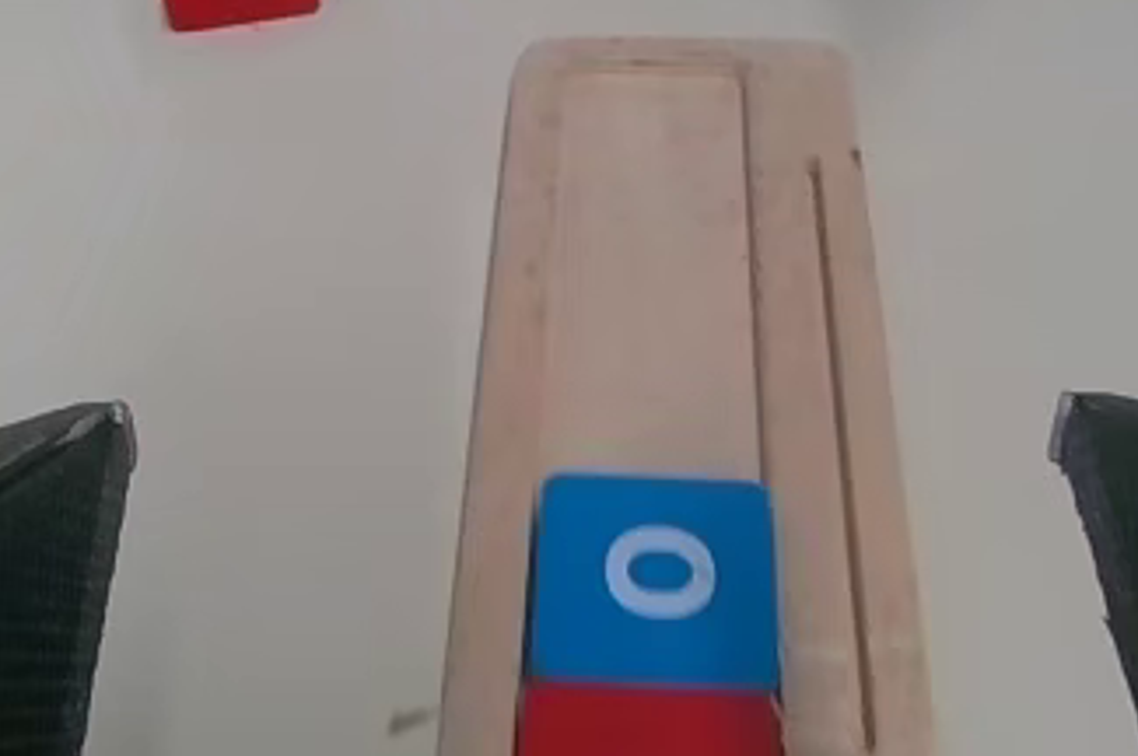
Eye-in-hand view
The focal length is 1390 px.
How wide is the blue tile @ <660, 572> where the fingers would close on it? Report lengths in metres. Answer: ~0.029 metres
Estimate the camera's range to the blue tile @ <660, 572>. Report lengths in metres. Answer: ~0.170 metres
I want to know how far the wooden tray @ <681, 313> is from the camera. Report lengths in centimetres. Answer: ~20.4 centimetres
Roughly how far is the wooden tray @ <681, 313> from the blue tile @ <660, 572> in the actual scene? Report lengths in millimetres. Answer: ~48 millimetres
